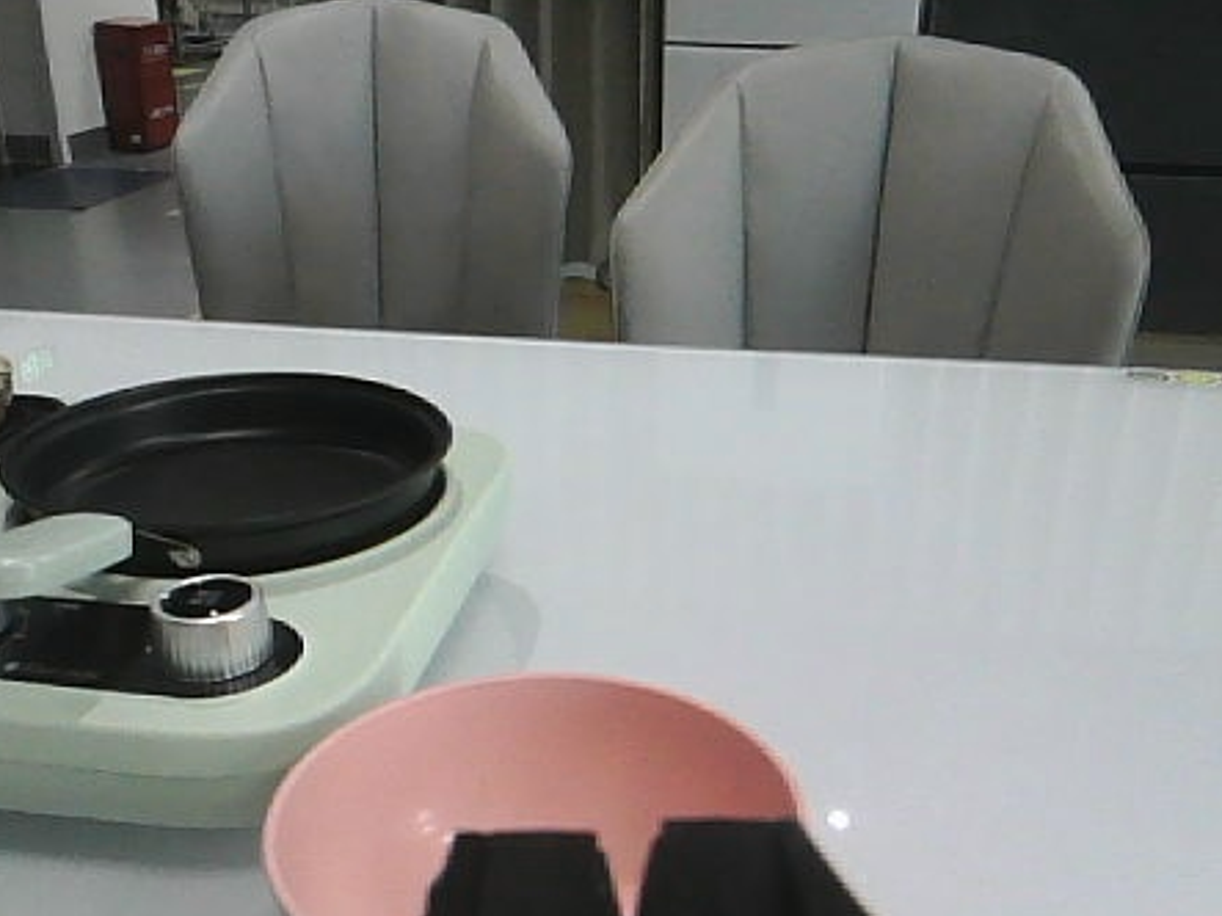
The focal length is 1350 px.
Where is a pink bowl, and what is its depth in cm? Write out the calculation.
Location: (594, 754)
Edges: (278, 894), (743, 729)
Span in the image = √((743 − 278)² + (894 − 729)²) = 493 px
Real span ≈ 13.0 cm
Depth = focal length × real span / span in the image = 1350 × 13.0 / 493 = 35.6 cm
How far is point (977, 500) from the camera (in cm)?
66.7
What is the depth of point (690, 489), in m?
0.679
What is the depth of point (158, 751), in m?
0.370
